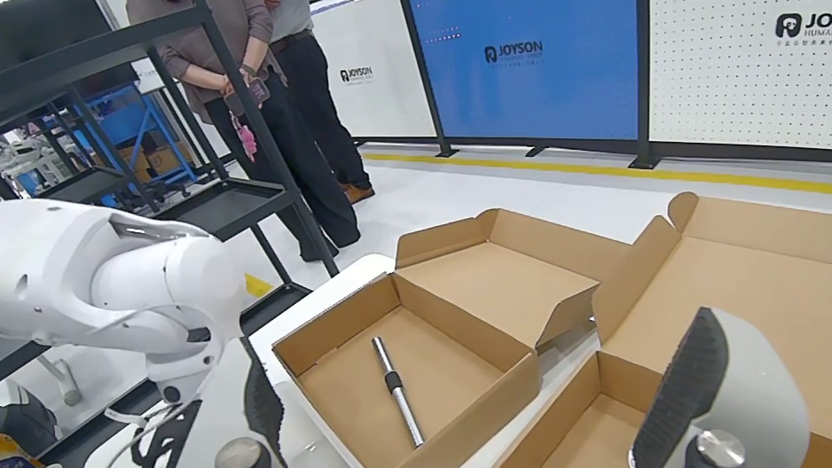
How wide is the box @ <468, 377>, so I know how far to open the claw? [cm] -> 21.5
